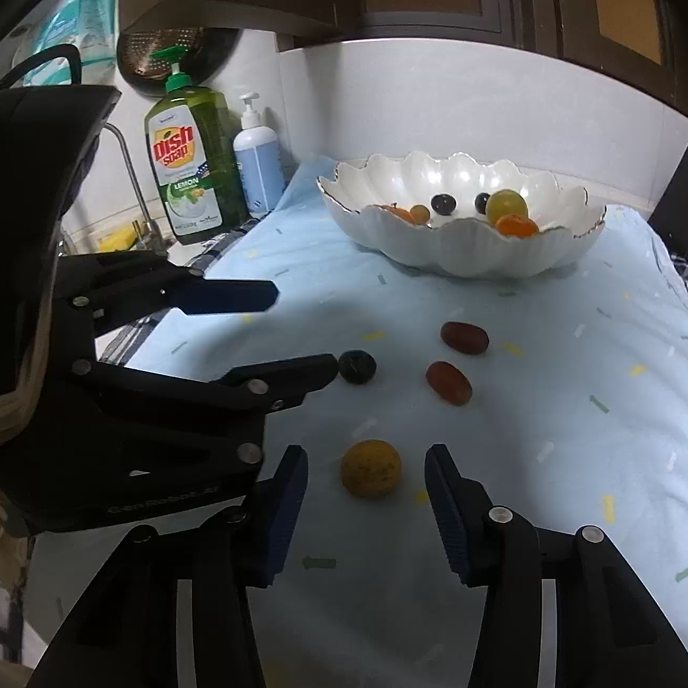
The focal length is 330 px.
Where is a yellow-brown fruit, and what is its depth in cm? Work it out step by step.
Location: (371, 467)
Endpoints: (340, 469), (402, 469)
Span in the image = 402 - 340 = 62 px
True span: about 2.7 cm
Depth = focal length * true span / span in the image = 330 * 2.7 / 62 = 14.4 cm
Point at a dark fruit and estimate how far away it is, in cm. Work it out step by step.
Location: (356, 365)
Endpoints: (357, 350), (357, 384)
Span in the image = 384 - 350 = 34 px
True span: about 2.0 cm
Depth = focal length * true span / span in the image = 330 * 2.0 / 34 = 19.4 cm
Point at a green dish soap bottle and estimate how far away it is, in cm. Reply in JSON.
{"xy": [192, 170], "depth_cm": 31.6}
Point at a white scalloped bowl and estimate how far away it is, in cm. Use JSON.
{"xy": [473, 254], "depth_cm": 20.7}
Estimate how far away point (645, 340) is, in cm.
19.2
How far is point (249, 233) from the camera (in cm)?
35.2
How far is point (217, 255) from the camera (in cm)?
32.1
